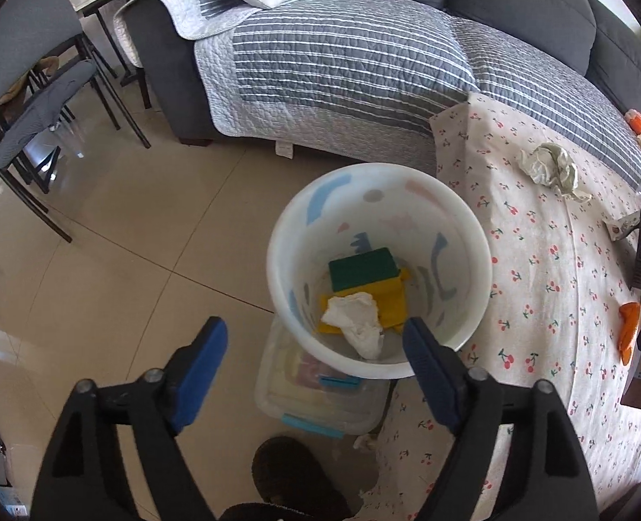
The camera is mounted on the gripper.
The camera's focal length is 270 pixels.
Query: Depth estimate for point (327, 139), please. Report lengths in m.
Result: 0.526
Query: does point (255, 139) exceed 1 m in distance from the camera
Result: no
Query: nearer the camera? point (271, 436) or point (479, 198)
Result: point (479, 198)
